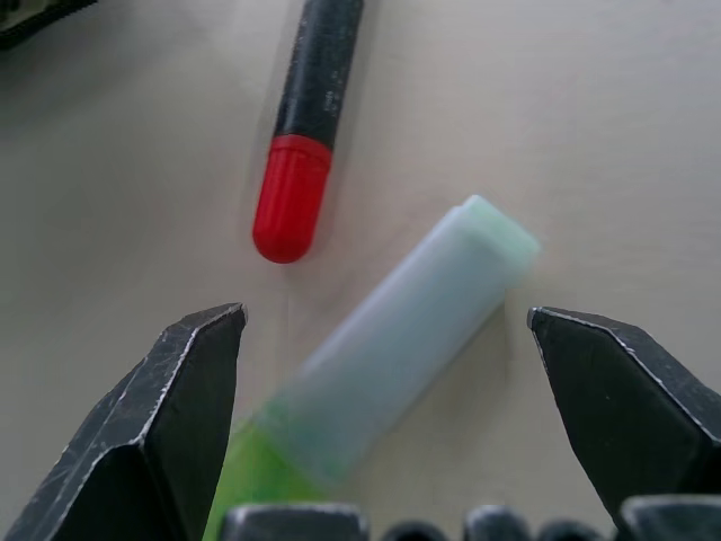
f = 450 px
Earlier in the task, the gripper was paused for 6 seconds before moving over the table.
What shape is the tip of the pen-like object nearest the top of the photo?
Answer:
It is rounded, like a dome.
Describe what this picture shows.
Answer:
A black marker with a red end and a pale tube with a green end lie on a light surface, with dark gripper jaws at the lower left and right.
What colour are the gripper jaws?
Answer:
They are black, with lighter worn edges.
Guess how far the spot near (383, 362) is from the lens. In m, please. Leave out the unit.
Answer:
0.109
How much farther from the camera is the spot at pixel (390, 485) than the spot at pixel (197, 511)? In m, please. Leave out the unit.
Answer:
0.038
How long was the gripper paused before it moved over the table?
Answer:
It was paused for 6 seconds.
